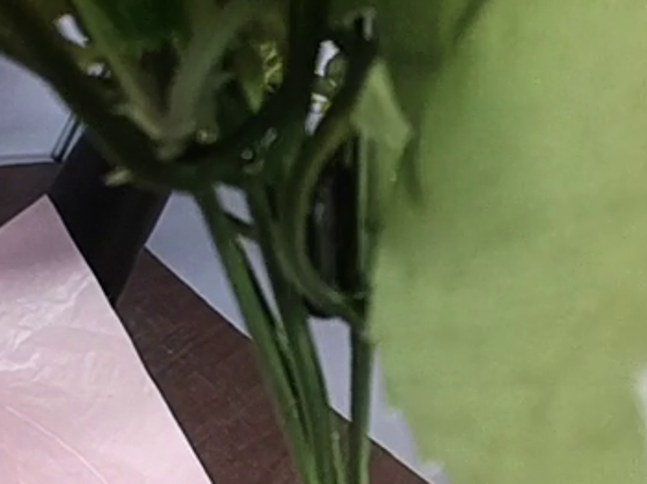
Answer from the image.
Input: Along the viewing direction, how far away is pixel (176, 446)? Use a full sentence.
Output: From the viewpoint of this photo, pixel (176, 446) is 30.0 centimetres away.
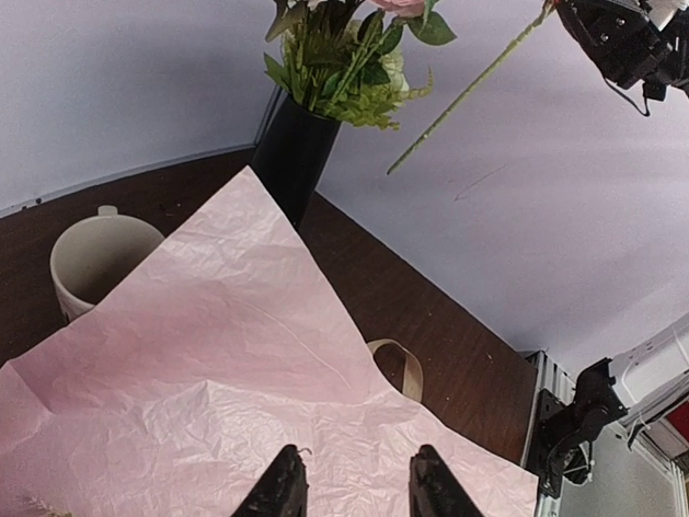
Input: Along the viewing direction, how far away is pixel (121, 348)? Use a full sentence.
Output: From the viewpoint of this photo, pixel (121, 348) is 22.0 centimetres away.
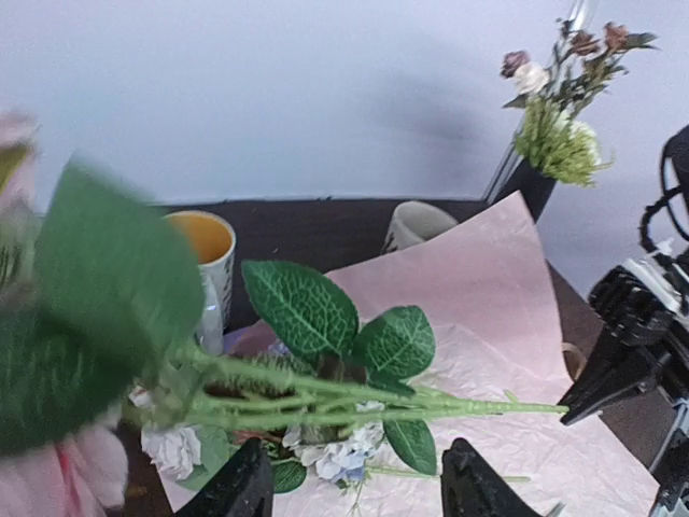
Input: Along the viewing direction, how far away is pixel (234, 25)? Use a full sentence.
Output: From the viewpoint of this photo, pixel (234, 25) is 41.7 centimetres away.
